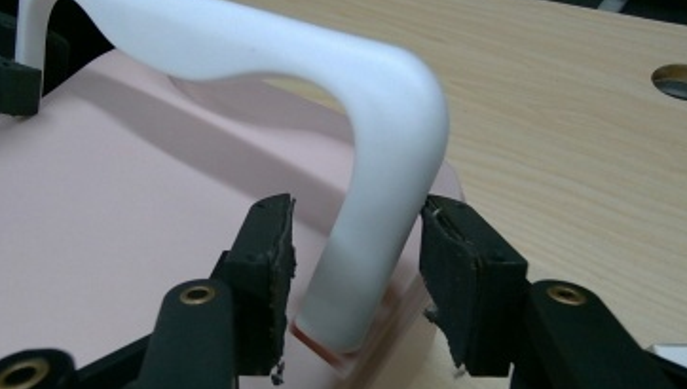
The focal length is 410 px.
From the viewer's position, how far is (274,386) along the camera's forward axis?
0.325 feet

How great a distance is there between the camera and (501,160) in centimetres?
33.4

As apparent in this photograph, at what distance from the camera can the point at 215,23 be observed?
101mm

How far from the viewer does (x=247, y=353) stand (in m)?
0.077

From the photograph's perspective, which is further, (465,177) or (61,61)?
(465,177)

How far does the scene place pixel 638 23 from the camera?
420 millimetres

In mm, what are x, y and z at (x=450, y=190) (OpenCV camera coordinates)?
(43, -1, 168)

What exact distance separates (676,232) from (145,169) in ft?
1.062

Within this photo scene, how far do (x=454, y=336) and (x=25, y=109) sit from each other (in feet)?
0.666

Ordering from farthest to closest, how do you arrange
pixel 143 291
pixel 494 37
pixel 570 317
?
pixel 494 37 → pixel 143 291 → pixel 570 317

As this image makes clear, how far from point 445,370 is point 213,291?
211 millimetres

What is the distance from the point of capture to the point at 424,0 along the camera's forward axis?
1.619 ft

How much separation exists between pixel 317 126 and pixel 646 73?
1.133 feet

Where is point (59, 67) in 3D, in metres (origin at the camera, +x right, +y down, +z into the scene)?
(-0.146, -0.066, 0.204)

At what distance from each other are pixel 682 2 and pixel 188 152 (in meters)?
1.852

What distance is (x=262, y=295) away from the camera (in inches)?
2.88

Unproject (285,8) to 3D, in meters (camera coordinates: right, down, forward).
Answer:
(-0.074, -0.238, 0.526)

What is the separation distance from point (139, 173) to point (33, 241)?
4.7 centimetres

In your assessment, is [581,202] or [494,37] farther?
[494,37]

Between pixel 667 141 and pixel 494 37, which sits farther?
pixel 494 37

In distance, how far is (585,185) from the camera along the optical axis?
1.020 feet

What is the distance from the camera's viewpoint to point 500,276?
0.238 ft

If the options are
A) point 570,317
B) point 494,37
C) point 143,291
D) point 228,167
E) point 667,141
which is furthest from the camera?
point 494,37
